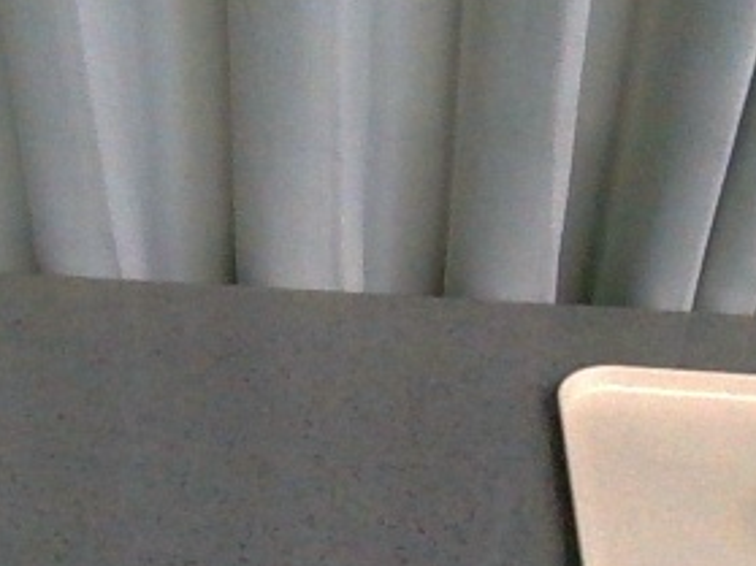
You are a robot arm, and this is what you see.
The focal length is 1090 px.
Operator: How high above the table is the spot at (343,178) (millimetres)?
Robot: 81 mm
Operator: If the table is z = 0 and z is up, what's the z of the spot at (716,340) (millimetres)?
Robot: 0 mm
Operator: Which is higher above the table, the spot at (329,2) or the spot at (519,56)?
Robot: the spot at (329,2)
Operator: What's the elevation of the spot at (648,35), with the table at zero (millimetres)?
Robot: 167 mm
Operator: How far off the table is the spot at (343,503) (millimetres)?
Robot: 0 mm
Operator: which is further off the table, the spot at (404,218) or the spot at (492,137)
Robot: the spot at (492,137)
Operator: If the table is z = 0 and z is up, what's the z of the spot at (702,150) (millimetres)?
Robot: 111 mm
